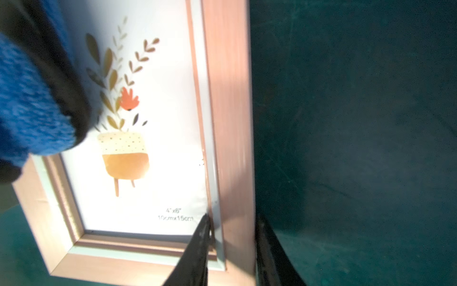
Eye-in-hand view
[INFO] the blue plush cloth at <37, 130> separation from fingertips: 0.10 m
